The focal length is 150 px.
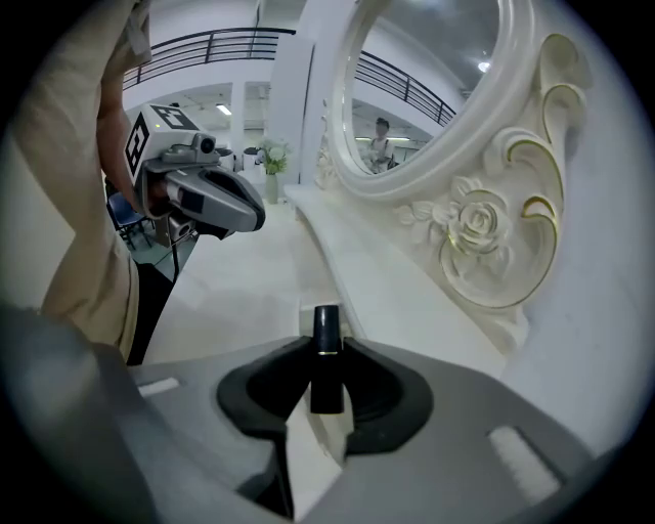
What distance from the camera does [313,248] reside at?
389 millimetres

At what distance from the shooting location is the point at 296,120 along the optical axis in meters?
0.900

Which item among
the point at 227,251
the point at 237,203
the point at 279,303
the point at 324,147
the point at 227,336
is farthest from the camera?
the point at 324,147

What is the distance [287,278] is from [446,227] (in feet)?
0.891

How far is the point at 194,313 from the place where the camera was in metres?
0.200

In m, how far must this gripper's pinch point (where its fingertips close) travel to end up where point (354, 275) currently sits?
0.091

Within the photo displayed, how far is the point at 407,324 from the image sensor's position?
0.132m

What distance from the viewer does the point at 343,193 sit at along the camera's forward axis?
0.413 meters

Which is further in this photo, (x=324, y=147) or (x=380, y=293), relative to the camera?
(x=324, y=147)

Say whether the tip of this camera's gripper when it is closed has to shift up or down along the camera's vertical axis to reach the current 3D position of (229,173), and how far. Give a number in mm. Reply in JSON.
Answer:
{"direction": "up", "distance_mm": 155}

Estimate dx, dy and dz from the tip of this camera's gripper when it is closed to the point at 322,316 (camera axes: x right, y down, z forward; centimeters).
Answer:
(0.4, -0.9, 1.0)

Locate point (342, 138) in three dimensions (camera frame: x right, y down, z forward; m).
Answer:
(0.044, -0.353, 0.383)

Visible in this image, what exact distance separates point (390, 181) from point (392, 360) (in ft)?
0.827

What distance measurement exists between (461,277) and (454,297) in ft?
0.084

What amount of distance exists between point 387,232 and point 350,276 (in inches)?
5.73

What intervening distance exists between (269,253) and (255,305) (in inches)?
5.96

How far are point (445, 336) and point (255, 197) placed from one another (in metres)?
0.242

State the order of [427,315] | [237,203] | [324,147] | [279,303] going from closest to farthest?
[237,203]
[427,315]
[279,303]
[324,147]

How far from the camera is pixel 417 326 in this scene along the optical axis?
0.131m

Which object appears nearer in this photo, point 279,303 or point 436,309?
point 436,309

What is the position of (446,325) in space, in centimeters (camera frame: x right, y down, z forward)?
(12.8, 7.1, 13.4)

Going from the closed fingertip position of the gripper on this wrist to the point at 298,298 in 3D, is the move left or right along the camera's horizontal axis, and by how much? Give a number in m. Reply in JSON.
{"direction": "left", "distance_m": 0.042}

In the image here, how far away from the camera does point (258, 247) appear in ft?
1.218

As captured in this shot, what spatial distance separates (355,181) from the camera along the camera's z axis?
319mm

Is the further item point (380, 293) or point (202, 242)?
point (202, 242)

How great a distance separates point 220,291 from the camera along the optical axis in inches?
9.67

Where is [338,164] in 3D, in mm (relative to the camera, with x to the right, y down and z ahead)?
(30, -260, 382)
